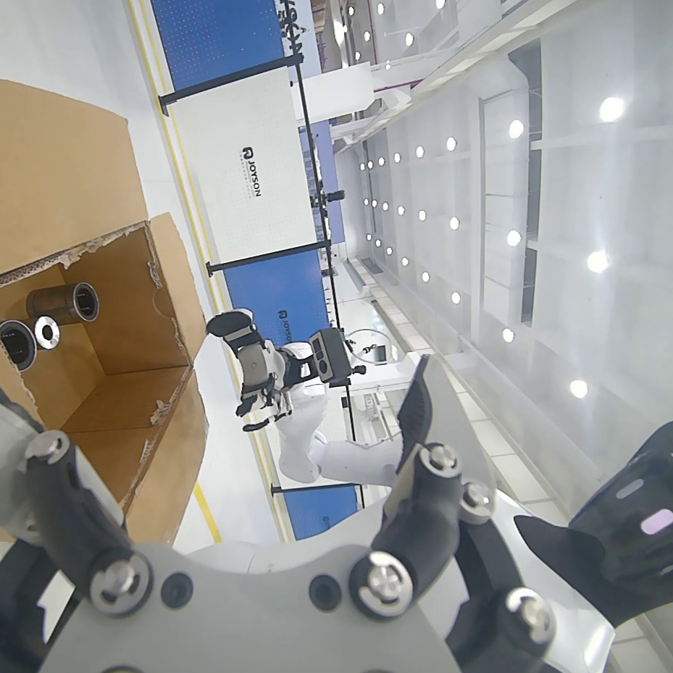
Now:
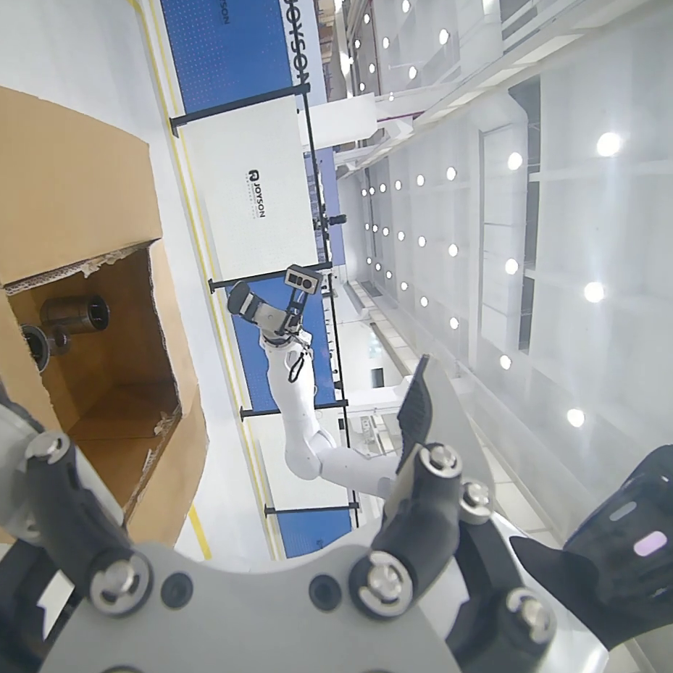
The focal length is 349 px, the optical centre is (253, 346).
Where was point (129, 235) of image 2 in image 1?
[111, 220]
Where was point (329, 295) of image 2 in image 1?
[329, 274]
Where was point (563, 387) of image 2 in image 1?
[567, 358]
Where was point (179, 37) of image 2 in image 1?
[164, 10]
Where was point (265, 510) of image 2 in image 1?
[271, 489]
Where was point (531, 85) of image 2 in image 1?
[531, 50]
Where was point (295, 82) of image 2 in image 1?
[288, 53]
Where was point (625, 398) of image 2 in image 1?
[628, 368]
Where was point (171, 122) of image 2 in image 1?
[160, 100]
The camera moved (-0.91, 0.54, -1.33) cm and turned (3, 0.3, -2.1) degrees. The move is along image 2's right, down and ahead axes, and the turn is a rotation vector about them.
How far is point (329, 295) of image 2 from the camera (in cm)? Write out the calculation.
Same point in image 1: (329, 274)
Lens distortion: small
With the camera's turn undone = (329, 274) rotated by (-3, -0.3, 2.1) degrees = (329, 296)
Shift in y = 296 - 295 = 1 px, too small to triangulate
Depth by eye ≈ 319.8 cm
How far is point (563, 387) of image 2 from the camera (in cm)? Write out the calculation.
Same point in image 1: (567, 358)
Lens distortion: too large to triangulate
Depth by eye ≈ 466.9 cm
